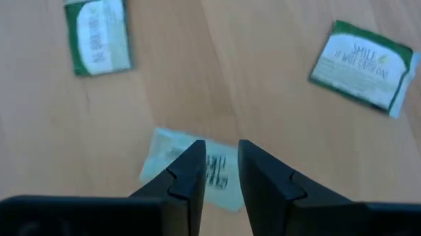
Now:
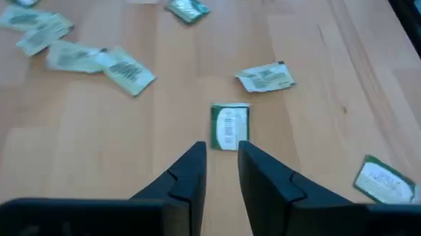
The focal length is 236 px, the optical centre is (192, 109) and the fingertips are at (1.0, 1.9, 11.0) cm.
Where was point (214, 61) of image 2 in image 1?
out of view
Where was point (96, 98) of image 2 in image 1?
out of view
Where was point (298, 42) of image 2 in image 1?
out of view
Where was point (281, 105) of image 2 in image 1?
out of view
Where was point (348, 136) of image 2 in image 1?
out of view
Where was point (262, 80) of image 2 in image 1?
out of view
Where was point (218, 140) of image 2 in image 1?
[84, 62]
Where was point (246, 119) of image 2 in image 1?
[122, 13]
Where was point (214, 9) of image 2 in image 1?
out of view
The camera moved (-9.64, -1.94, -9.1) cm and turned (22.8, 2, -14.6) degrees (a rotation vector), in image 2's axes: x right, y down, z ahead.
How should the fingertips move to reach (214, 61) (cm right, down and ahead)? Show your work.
Match in image 1: out of view, so can't triangulate
Estimated depth: about 28.0 cm
Right of the camera = (x - centre x) * depth / focal length = (214 - 192) * 28.0 / 236 = 2.6 cm
Down from the camera = (y - centre y) * depth / focal length = (61 - 109) * 28.0 / 236 = -5.7 cm
Offset = (right, down, depth) - fingertips = (2.6, -5.7, 28.0) - (1.0, 1.9, 11.0) = (1.6, -7.6, 17.0) cm
Between the fingers? no
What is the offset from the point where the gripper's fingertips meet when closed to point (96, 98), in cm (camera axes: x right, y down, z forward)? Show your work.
Match in image 1: out of view, so can't triangulate
Estimated depth: about 25.2 cm
Right of the camera = (x - centre x) * depth / focal length = (96 - 192) * 25.2 / 236 = -10.3 cm
Down from the camera = (y - centre y) * depth / focal length = (98 - 109) * 25.2 / 236 = -1.2 cm
Offset = (right, down, depth) - fingertips = (-10.3, -1.2, 25.2) - (1.0, 1.9, 11.0) = (-11.3, -3.1, 14.2) cm
Between the fingers? no
